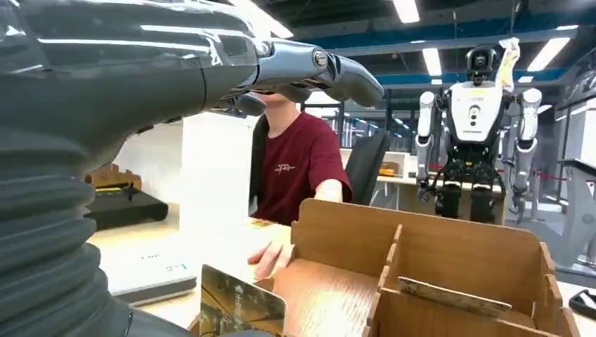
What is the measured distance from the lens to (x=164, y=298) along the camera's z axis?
328 millimetres

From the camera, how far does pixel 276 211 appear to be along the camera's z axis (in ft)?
2.795

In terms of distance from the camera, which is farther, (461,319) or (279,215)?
(279,215)

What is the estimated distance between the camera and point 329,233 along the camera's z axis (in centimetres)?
26.8

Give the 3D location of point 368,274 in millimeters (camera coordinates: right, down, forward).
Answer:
(56, 89, 257)

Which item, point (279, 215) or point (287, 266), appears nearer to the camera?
point (287, 266)

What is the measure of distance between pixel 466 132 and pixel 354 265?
5.183ft

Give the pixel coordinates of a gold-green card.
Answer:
(242, 309)

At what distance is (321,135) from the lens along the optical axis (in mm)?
813

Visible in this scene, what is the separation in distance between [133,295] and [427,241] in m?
0.289

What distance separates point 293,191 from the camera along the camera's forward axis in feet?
2.702

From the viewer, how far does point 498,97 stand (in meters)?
1.531

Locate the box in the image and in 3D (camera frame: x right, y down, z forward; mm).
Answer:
[450,253], at (112, 63, 228)

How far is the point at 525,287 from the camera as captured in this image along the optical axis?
21.0 centimetres

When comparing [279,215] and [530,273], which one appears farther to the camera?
[279,215]

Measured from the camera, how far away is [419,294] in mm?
166

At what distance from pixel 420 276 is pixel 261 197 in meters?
0.689

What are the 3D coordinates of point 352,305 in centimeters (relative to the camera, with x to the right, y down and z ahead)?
(3.7, 9.9, 22.0)

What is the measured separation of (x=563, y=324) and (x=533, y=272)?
6.1cm
